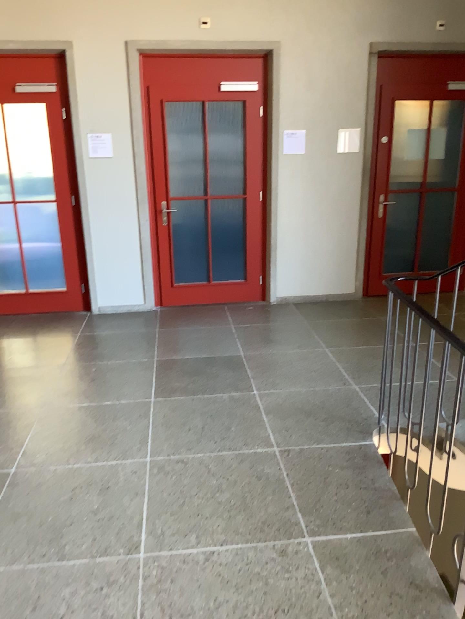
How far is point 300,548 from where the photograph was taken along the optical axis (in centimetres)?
210

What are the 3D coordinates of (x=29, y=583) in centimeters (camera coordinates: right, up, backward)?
(-77, -107, -195)

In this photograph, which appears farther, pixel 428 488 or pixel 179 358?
pixel 179 358

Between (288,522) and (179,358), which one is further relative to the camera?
(179,358)

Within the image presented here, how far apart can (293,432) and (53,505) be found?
133 centimetres

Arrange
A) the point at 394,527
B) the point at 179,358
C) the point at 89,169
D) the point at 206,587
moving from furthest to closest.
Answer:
the point at 89,169
the point at 179,358
the point at 394,527
the point at 206,587

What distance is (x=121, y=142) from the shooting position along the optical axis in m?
4.76

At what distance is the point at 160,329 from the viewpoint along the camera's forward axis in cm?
467

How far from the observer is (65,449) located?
2816mm

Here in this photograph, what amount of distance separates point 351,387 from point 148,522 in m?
1.77

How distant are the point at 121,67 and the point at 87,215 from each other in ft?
4.44

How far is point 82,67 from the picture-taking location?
15.0 ft

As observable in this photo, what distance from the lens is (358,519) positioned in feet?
7.44

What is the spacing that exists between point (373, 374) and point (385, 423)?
39.7 inches

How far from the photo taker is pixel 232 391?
346 centimetres

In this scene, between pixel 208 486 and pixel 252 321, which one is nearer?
pixel 208 486

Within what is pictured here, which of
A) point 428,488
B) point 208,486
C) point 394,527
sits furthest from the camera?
point 208,486

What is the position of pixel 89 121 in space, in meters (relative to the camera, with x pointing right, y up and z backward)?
(-1.29, 1.66, -4.68)

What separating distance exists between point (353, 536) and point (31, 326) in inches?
142

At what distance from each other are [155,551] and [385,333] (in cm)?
149

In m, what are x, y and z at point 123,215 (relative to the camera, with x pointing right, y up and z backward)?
(-1.02, 0.83, -4.86)

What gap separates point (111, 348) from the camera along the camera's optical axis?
13.9 feet

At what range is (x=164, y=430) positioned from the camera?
300 cm
